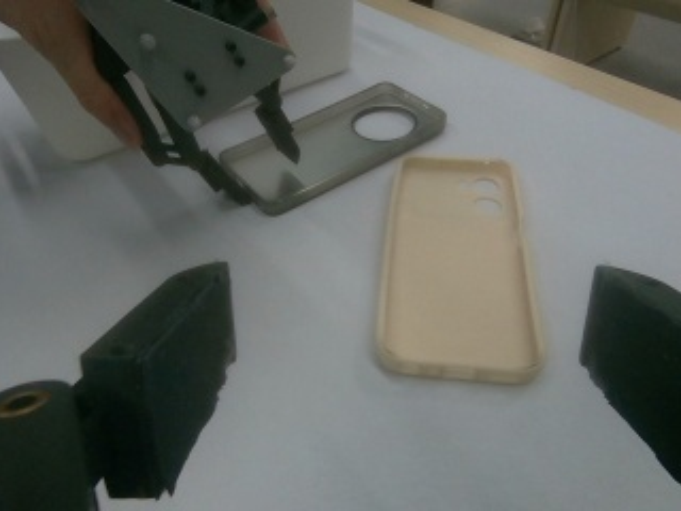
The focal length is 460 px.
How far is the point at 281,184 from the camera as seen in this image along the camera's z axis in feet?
1.06

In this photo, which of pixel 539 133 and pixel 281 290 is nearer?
pixel 281 290

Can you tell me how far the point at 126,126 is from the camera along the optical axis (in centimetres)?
24.6

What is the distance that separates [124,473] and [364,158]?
0.961 ft

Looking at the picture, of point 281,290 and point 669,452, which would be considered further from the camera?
point 281,290

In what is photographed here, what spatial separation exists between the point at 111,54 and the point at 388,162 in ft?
0.61

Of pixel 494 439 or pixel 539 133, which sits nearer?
pixel 494 439

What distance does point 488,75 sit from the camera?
42.5 centimetres

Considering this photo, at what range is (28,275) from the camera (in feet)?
0.93

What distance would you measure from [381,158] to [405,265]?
4.08 inches

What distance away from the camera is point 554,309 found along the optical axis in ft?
0.79

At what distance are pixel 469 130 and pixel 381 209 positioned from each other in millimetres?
116

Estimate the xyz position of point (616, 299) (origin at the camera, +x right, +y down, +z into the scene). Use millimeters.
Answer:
(53, 8, 85)

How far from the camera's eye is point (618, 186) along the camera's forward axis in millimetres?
303

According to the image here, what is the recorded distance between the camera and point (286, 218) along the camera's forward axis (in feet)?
0.99

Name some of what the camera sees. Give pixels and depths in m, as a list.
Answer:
- beige case (458, 265): 0.264 m

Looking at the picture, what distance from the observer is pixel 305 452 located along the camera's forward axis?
0.652ft

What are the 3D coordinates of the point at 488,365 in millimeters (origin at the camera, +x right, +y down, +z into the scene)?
(72, 53, 220)
